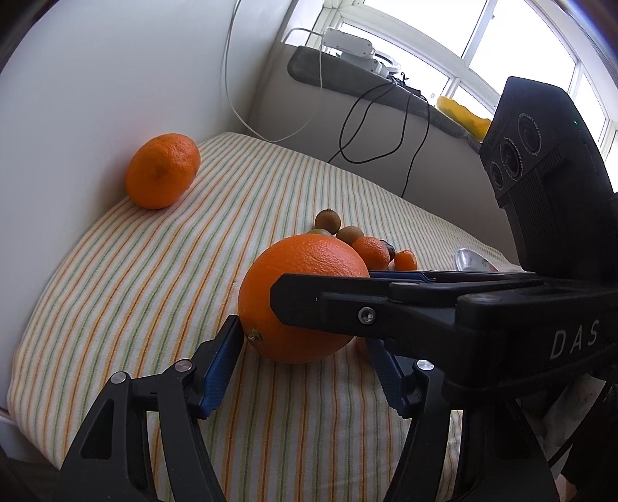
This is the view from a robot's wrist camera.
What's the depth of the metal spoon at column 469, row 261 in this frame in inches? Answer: 11.0
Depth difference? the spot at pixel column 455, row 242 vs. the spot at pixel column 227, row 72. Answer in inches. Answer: 4.2
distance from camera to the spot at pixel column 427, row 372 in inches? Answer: 2.6
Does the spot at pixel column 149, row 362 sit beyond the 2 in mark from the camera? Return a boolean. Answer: True
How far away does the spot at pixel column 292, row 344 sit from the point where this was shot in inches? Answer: 3.8
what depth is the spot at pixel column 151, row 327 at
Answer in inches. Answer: 4.4
